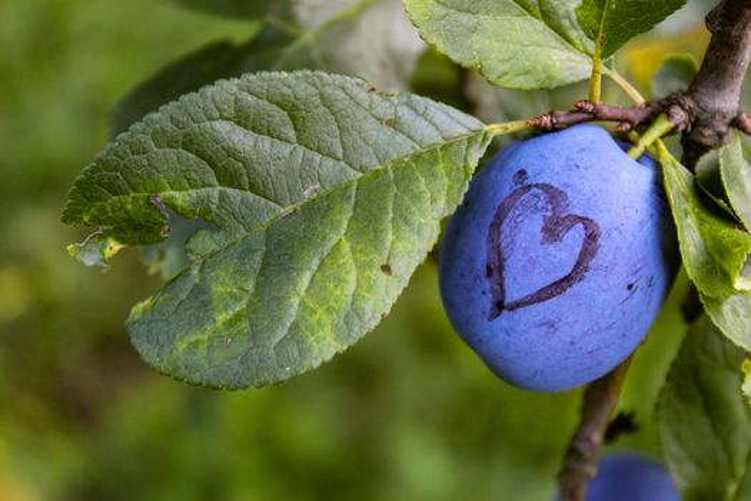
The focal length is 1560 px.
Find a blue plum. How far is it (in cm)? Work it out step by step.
Location: (560, 259)
Endpoints: (511, 382), (605, 133)
Size in pixels = √((605 − 511)² + (382 − 133)²) = 266 px
Real size ≈ 4.1 cm
Distance from the camera = focal length × real size / size in pixels = 1560 × 4.1 / 266 = 24.0 cm
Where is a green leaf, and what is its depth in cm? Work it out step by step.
Location: (279, 215)
Endpoints: (130, 315), (485, 129)
Size in pixels = √((485 − 130)² + (315 − 129)²) = 401 px
Real size ≈ 6.0 cm
Distance from the camera = focal length × real size / size in pixels = 1560 × 6.0 / 401 = 23.3 cm
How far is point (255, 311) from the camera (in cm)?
23.0
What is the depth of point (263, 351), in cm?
22.8
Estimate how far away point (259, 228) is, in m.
0.23
